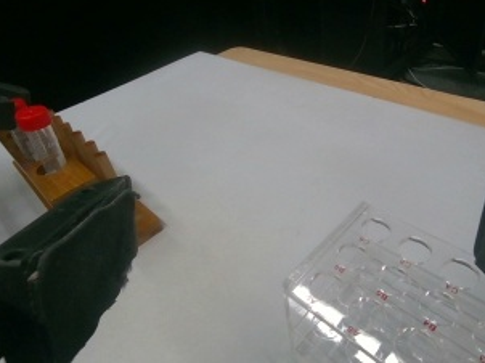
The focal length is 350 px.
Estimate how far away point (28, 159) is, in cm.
28.8
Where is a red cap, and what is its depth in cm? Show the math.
Position in the image: (32, 118)
Opposite edges: (17, 123), (49, 112)
Apparent size = sqrt((49 - 17)^2 + (123 - 112)^2) = 34 px
Real size: about 2.3 cm
Depth = focal length * real size / apparent size = 350 * 2.3 / 34 = 23.7 cm
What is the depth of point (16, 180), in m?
0.418
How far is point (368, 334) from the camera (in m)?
0.158
